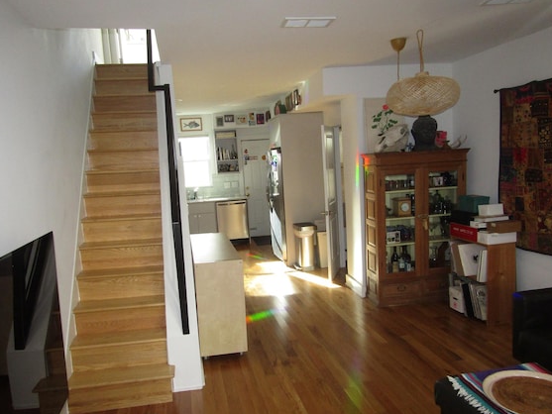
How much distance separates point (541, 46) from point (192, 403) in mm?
3909

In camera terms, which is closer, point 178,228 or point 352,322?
point 178,228

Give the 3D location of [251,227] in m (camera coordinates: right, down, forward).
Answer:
(-0.51, 0.41, 8.83)

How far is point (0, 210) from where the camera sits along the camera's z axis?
81.9 inches

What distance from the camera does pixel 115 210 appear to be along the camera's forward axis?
377 cm

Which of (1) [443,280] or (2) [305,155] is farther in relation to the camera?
(2) [305,155]

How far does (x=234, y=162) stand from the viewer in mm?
8814

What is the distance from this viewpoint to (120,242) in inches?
142

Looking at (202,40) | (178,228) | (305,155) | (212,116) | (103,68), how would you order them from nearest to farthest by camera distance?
(178,228)
(202,40)
(103,68)
(305,155)
(212,116)

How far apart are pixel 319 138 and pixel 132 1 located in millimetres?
4317

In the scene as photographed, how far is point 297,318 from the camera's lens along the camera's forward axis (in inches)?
173

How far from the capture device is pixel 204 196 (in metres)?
8.81

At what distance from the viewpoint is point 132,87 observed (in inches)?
185

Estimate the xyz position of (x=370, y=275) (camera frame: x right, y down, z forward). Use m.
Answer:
(1.04, 0.76, 4.83)

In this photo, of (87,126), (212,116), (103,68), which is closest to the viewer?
(87,126)

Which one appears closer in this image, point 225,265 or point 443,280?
point 225,265

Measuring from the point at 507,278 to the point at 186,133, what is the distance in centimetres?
644

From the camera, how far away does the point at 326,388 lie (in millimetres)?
3021

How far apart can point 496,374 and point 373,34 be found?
2.52m

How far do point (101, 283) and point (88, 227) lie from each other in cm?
55

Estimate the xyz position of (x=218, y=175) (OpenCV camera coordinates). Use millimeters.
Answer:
(-1164, -629, 8805)

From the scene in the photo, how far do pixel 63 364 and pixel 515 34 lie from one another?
412cm

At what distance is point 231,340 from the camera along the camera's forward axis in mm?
3572
